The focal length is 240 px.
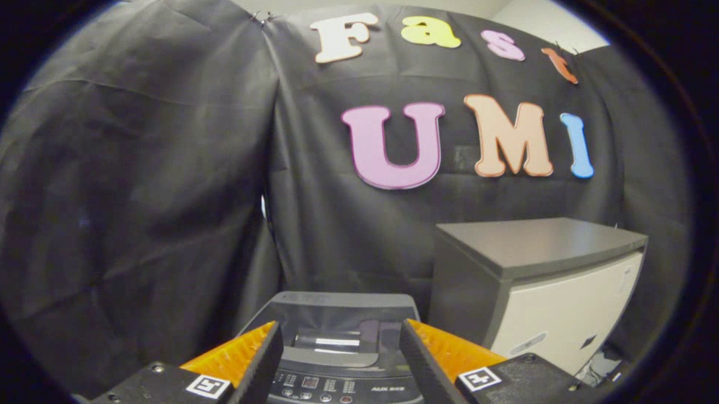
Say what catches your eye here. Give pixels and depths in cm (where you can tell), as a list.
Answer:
- small grey top-loading washing machine [341, 384]: 25.9 cm
- grey-topped white cabinet [543, 285]

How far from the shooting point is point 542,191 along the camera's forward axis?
0.616 m

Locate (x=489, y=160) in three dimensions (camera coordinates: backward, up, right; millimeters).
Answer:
(-618, 148, 376)

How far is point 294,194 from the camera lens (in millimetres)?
661

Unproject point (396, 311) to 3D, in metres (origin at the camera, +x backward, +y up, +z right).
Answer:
(-0.440, -0.253, 0.079)

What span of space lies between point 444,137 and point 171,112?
662 mm

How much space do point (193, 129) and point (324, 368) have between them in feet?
1.884

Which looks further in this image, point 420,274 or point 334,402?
point 420,274

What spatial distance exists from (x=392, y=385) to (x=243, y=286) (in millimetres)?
434

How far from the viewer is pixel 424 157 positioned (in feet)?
2.100

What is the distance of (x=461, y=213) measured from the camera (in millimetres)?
643

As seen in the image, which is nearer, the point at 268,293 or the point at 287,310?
the point at 287,310

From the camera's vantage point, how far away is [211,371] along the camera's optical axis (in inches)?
2.42

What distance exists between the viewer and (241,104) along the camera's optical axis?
53.5 cm

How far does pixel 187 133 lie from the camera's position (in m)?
0.374

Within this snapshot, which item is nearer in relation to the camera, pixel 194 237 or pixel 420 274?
pixel 194 237

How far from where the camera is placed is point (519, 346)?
0.643 feet

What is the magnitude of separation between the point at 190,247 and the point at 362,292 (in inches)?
19.74
